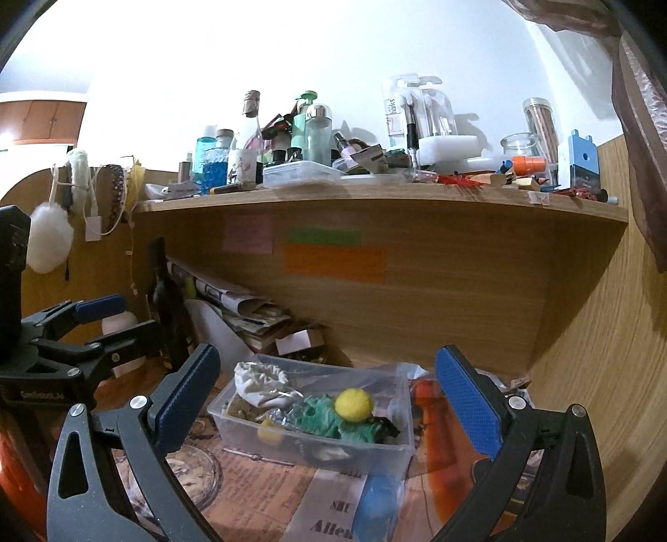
Estimate how far the spot seen at (259, 382) lies from the yellow pom-pom seen at (353, 403) in the physical scene.
approximately 5.3 in

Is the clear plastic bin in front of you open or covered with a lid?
Open, no lid

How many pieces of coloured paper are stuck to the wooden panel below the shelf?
Three pieces

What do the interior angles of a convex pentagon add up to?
The interior angles of a convex pentagon add up to 540 degrees.

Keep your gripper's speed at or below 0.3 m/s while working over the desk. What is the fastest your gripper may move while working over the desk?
Your gripper may move at up to 0.3 m/s.

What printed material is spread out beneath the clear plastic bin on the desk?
Newspaper

